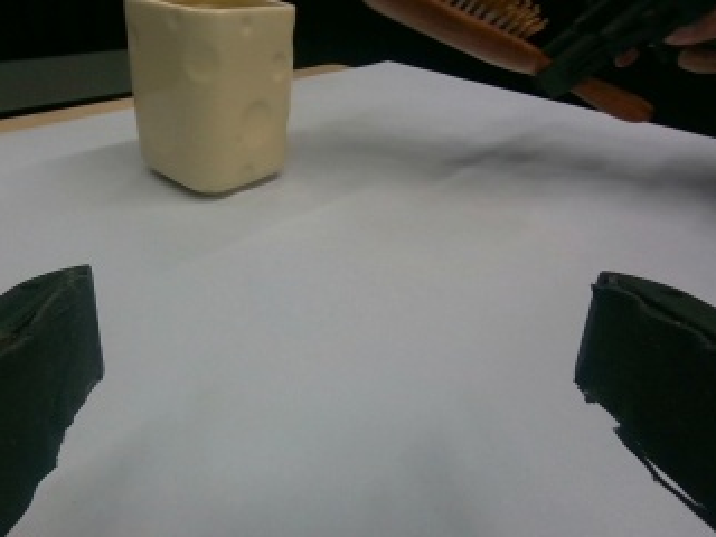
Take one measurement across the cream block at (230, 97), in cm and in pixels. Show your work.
Actual size: about 9.8 cm
Opposite edges: (135, 97), (289, 97)
Size in pixels = 289 - 135 = 154 px
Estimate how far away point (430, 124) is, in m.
0.48
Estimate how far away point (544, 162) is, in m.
0.42
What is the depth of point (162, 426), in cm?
17.3
